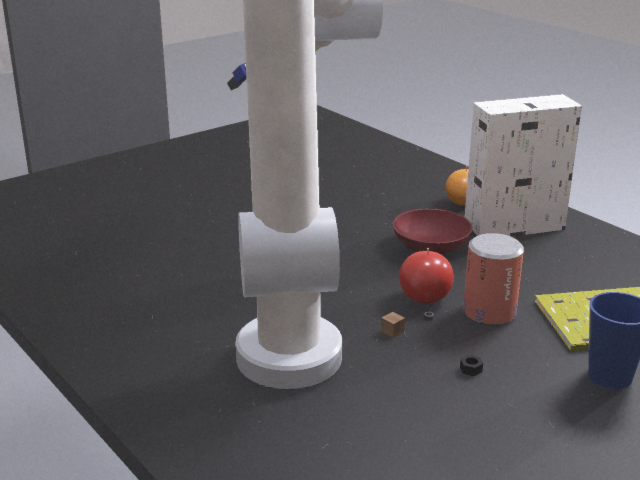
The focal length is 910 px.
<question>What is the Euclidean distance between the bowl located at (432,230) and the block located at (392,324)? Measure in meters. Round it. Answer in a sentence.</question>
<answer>The distance separating the bowl located at (432,230) and the block located at (392,324) is roughly 0.3 meters.</answer>
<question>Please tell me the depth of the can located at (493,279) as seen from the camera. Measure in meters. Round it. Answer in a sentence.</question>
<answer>The estimated depth of the can located at (493,279) from the camera is 1.2 meters.</answer>
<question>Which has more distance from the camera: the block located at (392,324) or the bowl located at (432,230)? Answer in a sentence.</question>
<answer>For the bowl located at (432,230) versus the block located at (392,324), the deeper object is the bowl.</answer>
